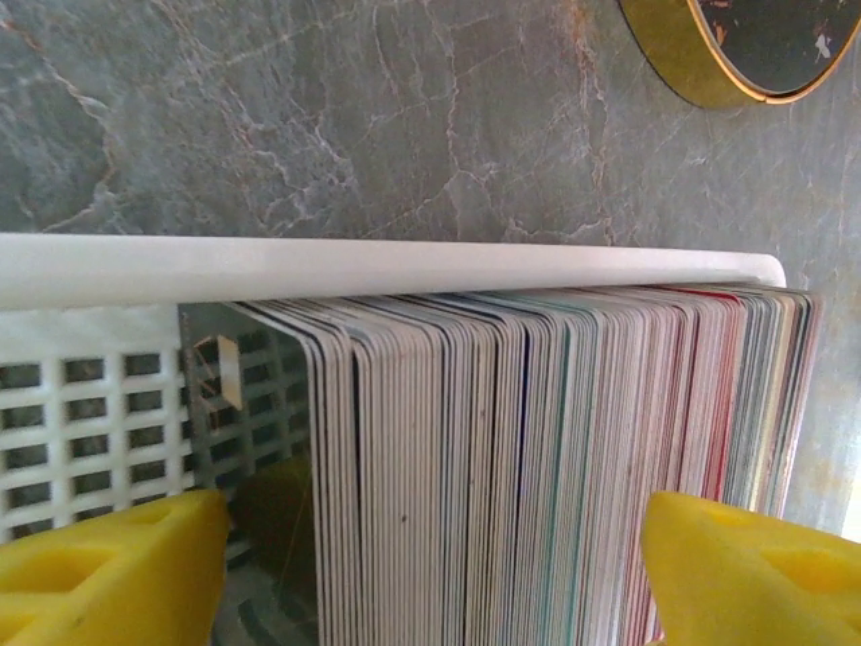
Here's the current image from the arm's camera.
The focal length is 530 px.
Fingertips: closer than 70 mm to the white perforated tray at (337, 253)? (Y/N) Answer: Y.
